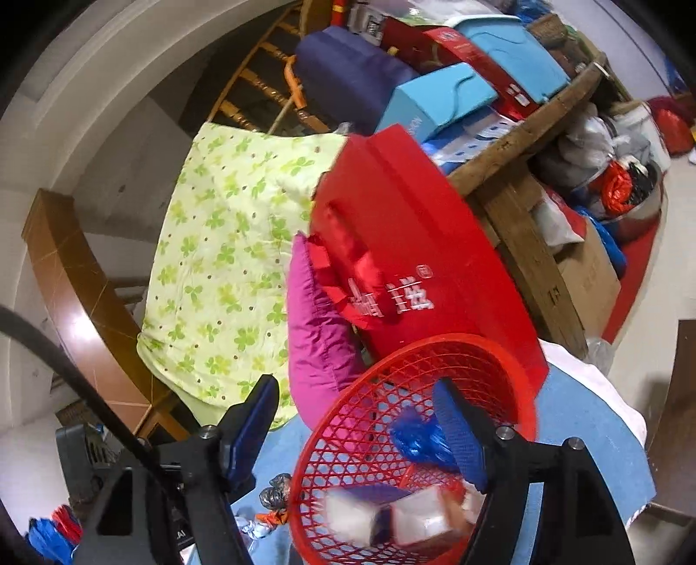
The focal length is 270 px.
The distance between the lens and the bag seen at (418, 439) is 26 cm.
In camera coordinates, the spot at pixel (261, 371) has a depth of 109 cm.
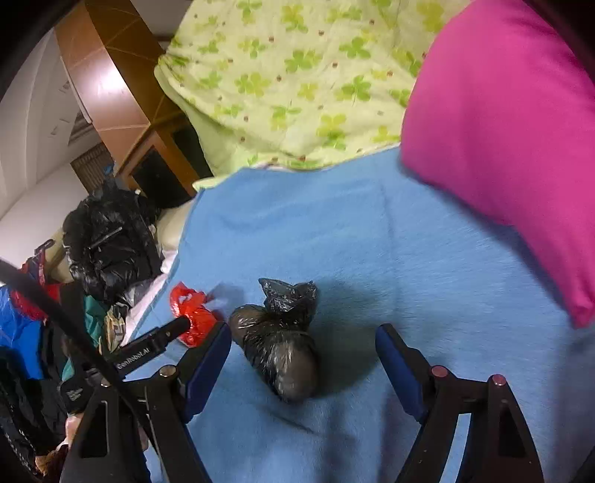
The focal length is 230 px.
The distance between the lens and the red bag seen at (193, 316) is 25 cm.
In camera coordinates, the spot at pixel (340, 365) has a depth of 16 cm.
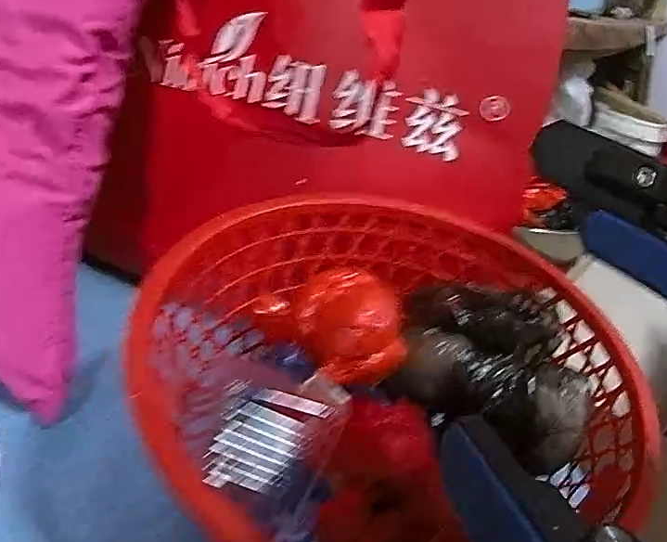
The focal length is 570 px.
The distance between the lens and the knotted black plastic bag seen at (495, 360) is 28 cm.
In camera coordinates, the red gift bag seen at (356, 72) has a depth of 32 cm.
